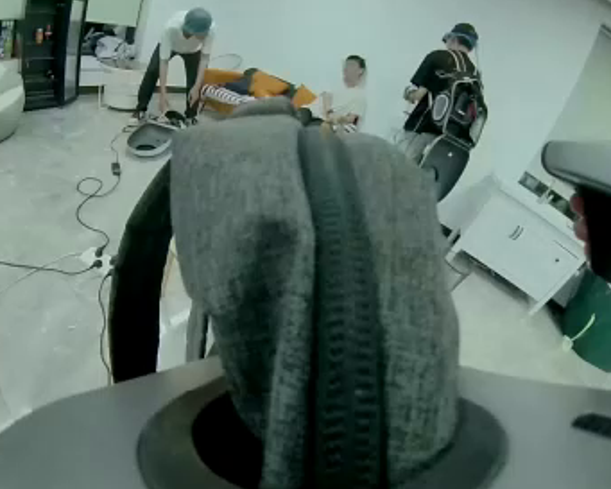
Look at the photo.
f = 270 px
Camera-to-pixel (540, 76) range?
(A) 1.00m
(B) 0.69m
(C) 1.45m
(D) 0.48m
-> (C) 1.45m
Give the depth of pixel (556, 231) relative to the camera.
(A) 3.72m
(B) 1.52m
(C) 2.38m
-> (B) 1.52m
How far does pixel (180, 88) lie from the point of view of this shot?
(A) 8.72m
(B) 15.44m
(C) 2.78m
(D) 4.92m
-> (C) 2.78m
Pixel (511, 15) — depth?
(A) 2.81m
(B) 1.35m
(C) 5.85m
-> (B) 1.35m
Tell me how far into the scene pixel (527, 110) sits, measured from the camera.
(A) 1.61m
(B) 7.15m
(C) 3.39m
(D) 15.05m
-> (A) 1.61m
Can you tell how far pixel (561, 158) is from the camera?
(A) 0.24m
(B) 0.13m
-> (B) 0.13m
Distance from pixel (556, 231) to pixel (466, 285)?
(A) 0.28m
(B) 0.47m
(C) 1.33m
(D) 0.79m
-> (D) 0.79m
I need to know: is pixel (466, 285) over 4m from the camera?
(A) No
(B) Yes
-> (A) No
